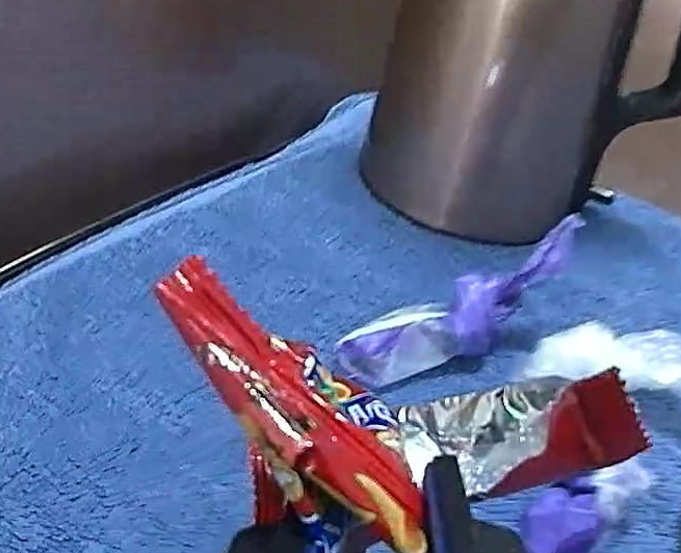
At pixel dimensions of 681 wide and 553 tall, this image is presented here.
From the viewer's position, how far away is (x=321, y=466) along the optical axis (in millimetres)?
99

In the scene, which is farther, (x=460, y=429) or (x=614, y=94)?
(x=614, y=94)

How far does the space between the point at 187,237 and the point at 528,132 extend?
0.650ft

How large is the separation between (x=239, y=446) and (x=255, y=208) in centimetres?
17.2

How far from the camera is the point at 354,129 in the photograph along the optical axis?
0.479 m

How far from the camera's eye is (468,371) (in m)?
0.280

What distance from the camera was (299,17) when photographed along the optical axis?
468 millimetres

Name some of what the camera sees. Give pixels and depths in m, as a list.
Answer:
- red snack wrapper (304, 426): 0.104 m
- purple wrapper (581, 511): 0.190 m
- torn red-and-foil wrapper (522, 426): 0.118 m
- copper jug (522, 43): 0.317 m

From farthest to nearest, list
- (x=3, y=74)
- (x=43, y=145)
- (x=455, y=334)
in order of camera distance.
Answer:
(x=43, y=145), (x=3, y=74), (x=455, y=334)

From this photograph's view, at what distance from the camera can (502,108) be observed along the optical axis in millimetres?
339

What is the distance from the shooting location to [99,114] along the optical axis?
14.24 inches

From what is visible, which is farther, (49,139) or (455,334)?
(49,139)

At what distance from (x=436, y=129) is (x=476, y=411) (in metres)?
0.262

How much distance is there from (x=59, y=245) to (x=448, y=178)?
24.2 cm

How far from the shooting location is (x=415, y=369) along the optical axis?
0.880 ft

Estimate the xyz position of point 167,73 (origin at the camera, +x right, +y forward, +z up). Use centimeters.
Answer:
(-11.3, 39.3, 13.3)

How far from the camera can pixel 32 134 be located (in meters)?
0.328

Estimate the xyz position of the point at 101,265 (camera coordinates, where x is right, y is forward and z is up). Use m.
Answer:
(-0.122, 0.311, 0.006)
